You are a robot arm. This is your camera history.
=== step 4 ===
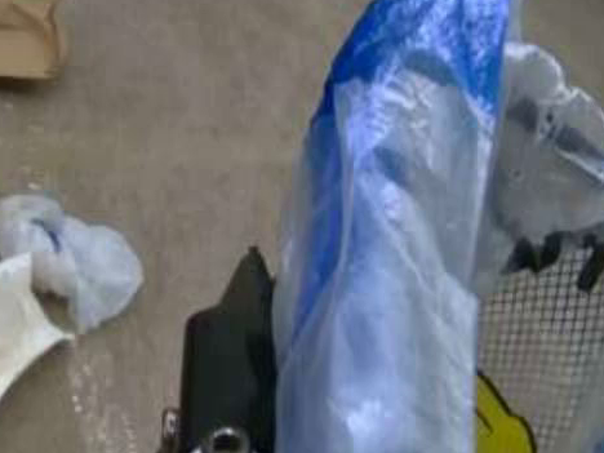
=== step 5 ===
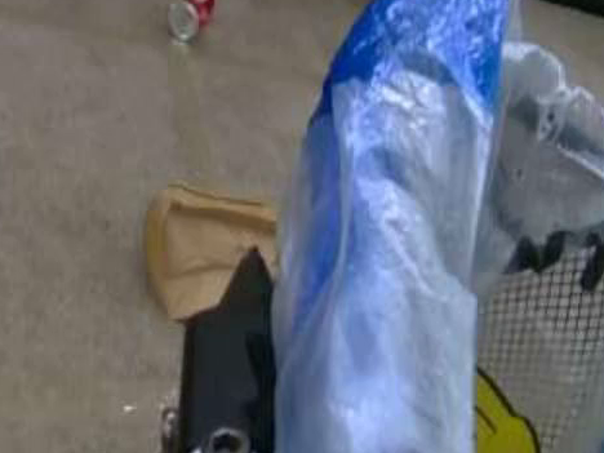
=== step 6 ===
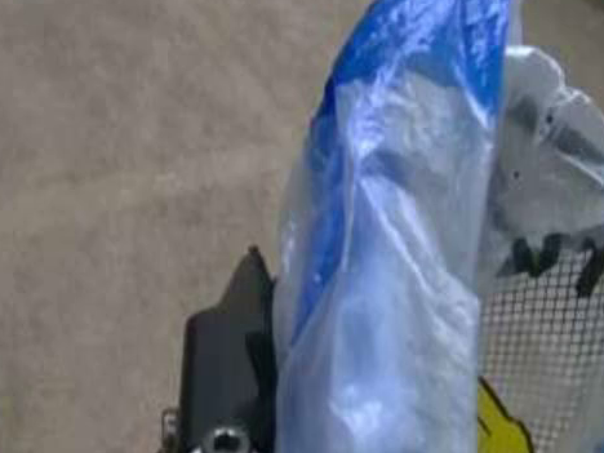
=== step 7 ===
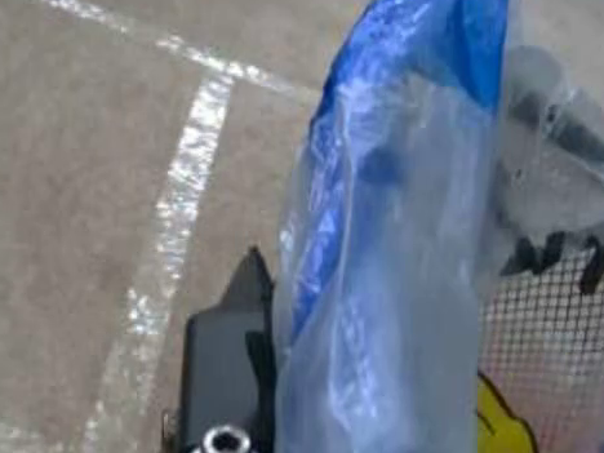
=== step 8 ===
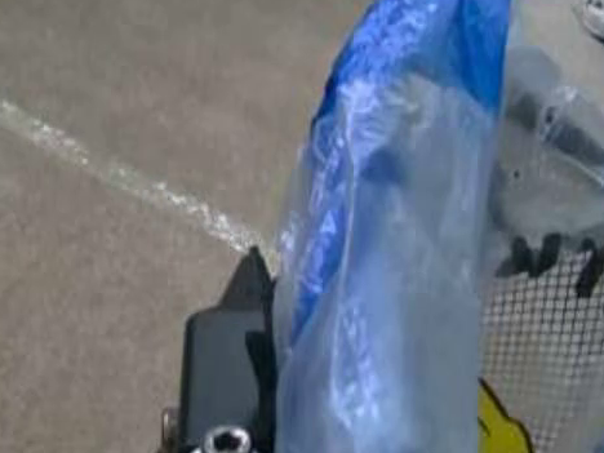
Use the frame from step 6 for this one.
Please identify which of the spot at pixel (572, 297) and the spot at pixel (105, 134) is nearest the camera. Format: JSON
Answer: {"estimate": "spot at pixel (572, 297)"}
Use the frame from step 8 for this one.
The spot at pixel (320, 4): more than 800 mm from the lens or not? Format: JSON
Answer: {"estimate": true}
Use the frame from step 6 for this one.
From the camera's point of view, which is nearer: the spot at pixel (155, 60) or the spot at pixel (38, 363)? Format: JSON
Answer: {"estimate": "spot at pixel (38, 363)"}
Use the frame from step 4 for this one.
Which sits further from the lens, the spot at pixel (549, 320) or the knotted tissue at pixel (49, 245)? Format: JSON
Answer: {"estimate": "knotted tissue at pixel (49, 245)"}
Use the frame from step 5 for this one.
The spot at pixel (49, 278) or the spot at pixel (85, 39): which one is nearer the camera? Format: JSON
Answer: {"estimate": "spot at pixel (49, 278)"}
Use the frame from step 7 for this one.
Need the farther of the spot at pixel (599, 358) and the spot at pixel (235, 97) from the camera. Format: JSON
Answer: {"estimate": "spot at pixel (235, 97)"}
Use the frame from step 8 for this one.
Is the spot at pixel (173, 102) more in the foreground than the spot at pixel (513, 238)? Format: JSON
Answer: {"estimate": false}
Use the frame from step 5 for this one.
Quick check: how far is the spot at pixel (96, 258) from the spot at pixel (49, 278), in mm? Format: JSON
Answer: {"estimate_mm": 59}
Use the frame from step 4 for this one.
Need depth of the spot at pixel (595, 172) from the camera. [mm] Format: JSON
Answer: {"estimate_mm": 187}
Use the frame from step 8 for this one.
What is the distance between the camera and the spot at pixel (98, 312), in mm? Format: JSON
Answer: {"estimate_mm": 578}
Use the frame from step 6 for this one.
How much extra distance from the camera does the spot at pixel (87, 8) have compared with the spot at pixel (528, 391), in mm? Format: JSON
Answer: {"estimate_mm": 644}
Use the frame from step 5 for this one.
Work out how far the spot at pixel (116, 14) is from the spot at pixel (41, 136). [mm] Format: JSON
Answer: {"estimate_mm": 358}
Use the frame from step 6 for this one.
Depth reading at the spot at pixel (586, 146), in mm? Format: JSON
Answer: {"estimate_mm": 182}
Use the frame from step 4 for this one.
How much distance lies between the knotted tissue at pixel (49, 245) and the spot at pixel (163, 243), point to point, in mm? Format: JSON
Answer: {"estimate_mm": 140}
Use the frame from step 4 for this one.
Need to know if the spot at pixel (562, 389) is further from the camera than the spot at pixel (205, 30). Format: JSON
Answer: {"estimate": false}
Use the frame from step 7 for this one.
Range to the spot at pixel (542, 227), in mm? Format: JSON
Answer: {"estimate_mm": 191}
